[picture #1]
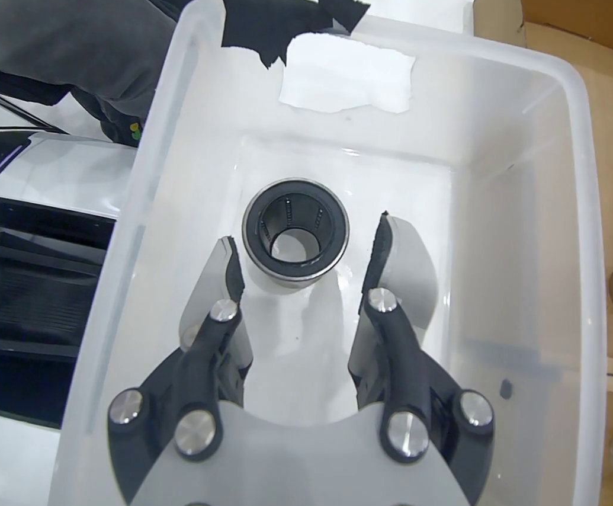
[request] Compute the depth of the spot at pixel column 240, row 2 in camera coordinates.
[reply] 12.1 cm
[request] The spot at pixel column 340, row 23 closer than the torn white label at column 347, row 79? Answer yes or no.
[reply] Yes
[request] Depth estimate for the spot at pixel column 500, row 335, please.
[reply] 15.1 cm
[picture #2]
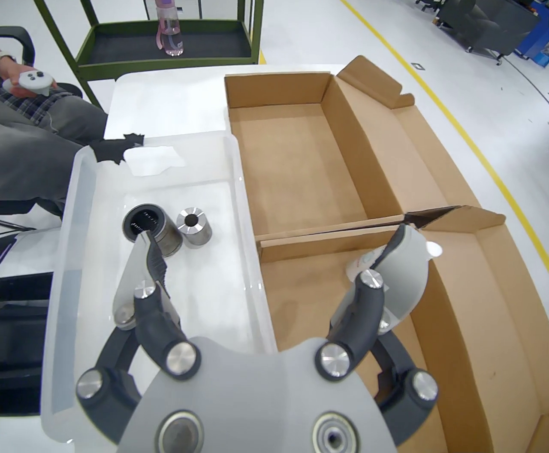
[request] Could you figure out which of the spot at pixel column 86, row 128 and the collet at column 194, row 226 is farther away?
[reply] The spot at pixel column 86, row 128
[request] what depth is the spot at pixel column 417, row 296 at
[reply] 8.2 cm
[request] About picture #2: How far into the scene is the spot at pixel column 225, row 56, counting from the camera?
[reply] 81.6 cm
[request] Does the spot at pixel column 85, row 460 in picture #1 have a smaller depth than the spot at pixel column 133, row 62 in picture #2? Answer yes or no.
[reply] Yes
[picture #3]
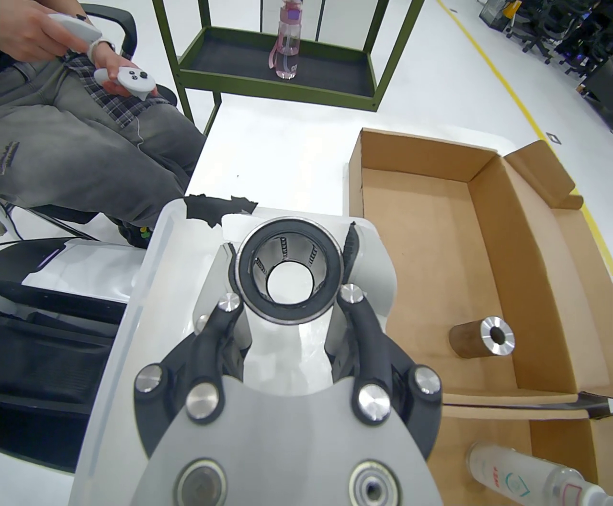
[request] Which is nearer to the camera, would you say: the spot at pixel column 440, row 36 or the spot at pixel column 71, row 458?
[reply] The spot at pixel column 71, row 458
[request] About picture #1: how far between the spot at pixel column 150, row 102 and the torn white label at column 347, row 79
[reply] 35.5 cm
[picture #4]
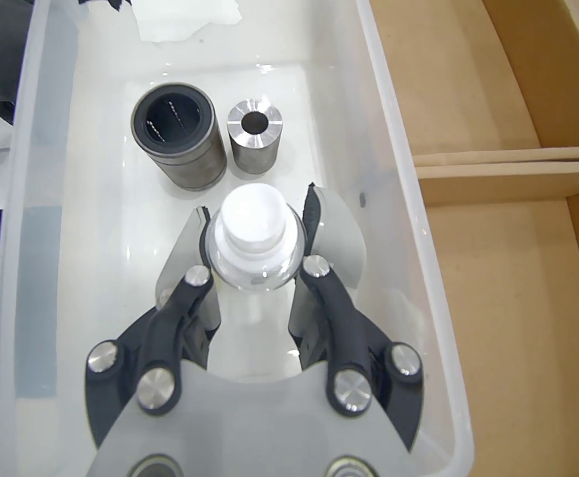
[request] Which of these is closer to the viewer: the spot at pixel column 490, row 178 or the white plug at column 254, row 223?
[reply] The white plug at column 254, row 223
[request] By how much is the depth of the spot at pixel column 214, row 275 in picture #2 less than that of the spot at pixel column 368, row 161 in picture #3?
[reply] 6.8 cm
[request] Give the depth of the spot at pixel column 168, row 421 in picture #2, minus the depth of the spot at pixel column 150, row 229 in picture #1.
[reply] -7.1 cm
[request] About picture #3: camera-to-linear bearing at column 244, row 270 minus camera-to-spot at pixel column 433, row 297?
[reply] -17.6 cm
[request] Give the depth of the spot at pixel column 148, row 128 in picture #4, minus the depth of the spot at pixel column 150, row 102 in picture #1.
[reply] -23.6 cm
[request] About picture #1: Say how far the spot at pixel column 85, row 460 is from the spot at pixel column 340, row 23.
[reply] 20.2 cm
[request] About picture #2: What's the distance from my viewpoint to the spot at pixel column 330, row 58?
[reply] 164.5 cm
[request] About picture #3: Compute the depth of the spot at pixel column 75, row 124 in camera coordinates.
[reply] 39.6 cm
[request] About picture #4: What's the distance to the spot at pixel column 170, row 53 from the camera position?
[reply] 19.8 cm
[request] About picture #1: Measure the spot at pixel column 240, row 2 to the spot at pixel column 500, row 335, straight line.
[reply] 21.5 cm
